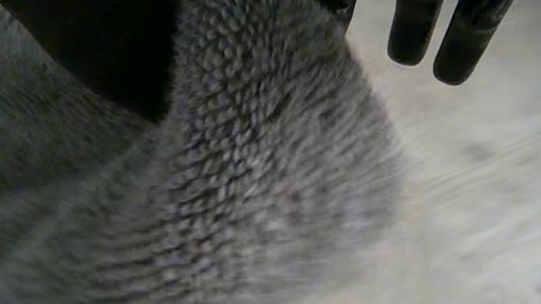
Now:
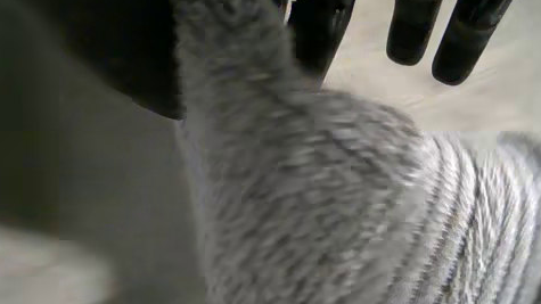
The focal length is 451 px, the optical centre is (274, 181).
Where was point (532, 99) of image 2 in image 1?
out of view
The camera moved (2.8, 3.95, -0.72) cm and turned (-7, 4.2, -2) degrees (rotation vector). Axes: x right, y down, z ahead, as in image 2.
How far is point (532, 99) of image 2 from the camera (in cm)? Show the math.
Same point in image 1: out of view, so can't triangulate
Depth ≈ 83.7 cm
